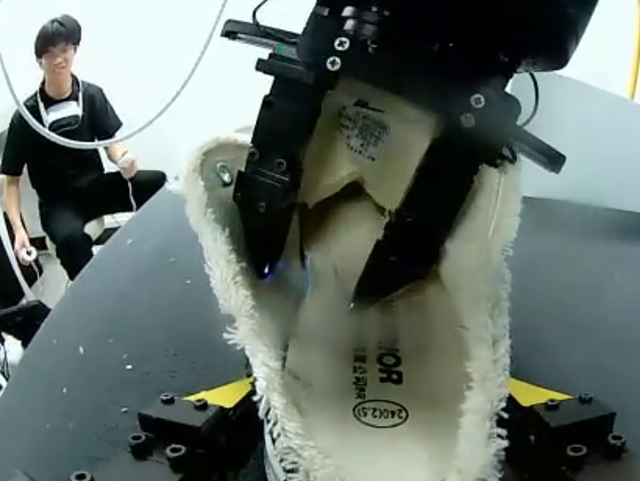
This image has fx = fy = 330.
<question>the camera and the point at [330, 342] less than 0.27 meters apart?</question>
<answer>Yes</answer>
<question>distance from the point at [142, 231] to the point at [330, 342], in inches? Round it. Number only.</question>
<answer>9</answer>
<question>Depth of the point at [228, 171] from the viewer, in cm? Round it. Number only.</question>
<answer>13</answer>
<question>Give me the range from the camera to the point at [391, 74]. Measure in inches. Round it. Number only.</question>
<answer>4</answer>
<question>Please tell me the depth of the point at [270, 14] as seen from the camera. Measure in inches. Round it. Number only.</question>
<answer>49</answer>
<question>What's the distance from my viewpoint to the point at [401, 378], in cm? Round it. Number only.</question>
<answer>10</answer>
